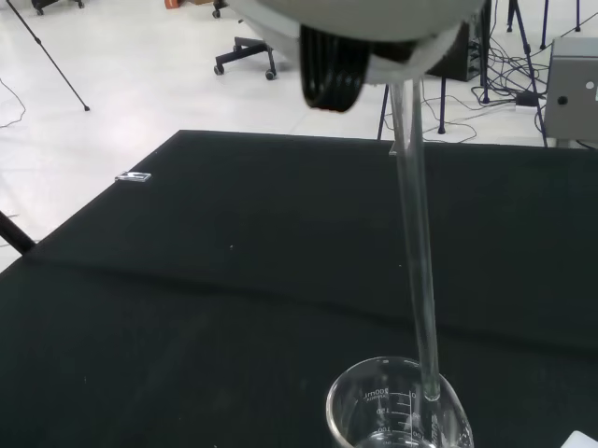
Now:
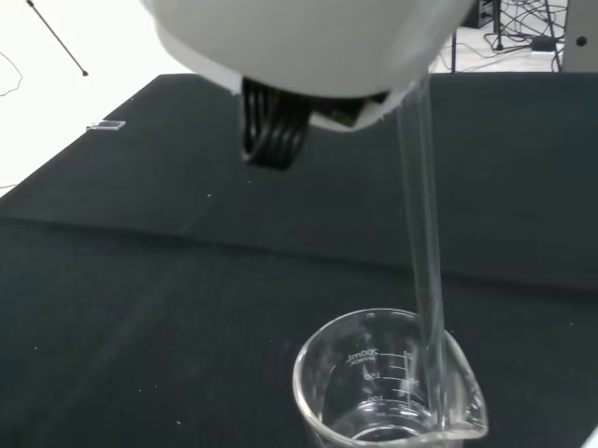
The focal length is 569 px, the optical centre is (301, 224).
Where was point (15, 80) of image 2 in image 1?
[17, 112]
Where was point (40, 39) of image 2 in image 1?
[42, 73]
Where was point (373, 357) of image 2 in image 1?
[384, 395]
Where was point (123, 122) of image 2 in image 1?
[149, 174]
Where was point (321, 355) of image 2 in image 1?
[348, 390]
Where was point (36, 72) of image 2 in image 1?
[38, 105]
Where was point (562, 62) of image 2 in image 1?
[545, 118]
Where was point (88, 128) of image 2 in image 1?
[116, 178]
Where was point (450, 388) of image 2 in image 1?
[446, 423]
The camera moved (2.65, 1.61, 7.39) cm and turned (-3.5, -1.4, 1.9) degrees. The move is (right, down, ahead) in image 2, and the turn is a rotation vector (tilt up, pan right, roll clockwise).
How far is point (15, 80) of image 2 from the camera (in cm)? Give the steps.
Match in image 1: (17, 112)
Lens distortion: small
Corrected for the turn = (17, 112) rotated by (3.5, 1.4, -1.9) degrees = (26, 86)
Parallax in x = 26 - 15 = 11 px
Pixels from centre = 26 - 301 = -275 px
Depth = (focal length * move right - pixels from centre * move ahead) / parallax = (569 * 2.65 - (-275) * 7.39) / 11 = (1507.85 - (-2032.25)) / 11 = 3540.1 / 11 = 321.8 cm
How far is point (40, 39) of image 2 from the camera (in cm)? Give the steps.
Match in image 1: (42, 73)
Lens distortion: small
Corrected for the turn = (42, 73) rotated by (3.5, 1.4, -1.9) degrees = (49, 46)
Parallax in x = 49 - 40 = 9 px, too small to triangulate
Depth by eye ~ 371.9 cm
